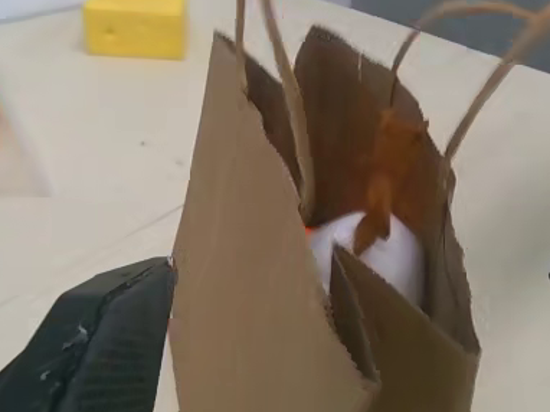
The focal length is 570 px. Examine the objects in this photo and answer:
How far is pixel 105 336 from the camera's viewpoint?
72 mm

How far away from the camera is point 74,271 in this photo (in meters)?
0.354

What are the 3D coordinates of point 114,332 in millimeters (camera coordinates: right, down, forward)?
(-20, 16, 74)

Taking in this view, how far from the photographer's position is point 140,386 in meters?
0.083

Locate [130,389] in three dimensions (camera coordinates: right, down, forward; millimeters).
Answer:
(-20, 25, 79)

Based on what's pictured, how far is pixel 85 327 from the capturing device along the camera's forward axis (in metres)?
0.072

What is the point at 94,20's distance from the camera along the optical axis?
608 mm

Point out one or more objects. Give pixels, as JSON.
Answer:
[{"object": "orange carrot", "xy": [393, 166]}]

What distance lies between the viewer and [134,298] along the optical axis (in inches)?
3.25

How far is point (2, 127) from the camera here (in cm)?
48.2

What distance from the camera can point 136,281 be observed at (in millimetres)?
86
